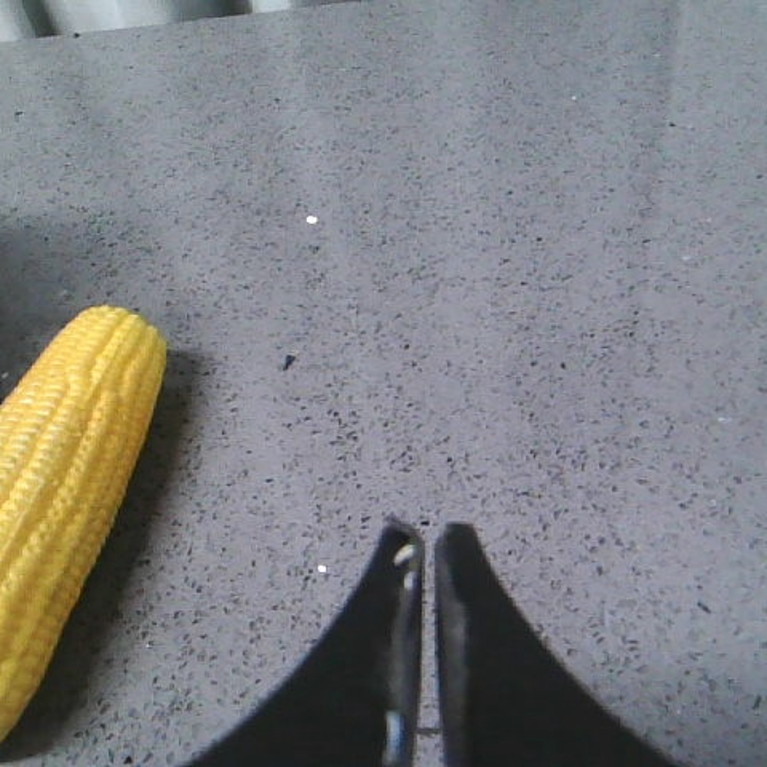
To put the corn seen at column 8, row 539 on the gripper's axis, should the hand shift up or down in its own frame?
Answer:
down
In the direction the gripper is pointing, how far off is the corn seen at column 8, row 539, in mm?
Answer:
96 mm
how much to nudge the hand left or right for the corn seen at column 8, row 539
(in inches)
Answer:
left: 4.7 in
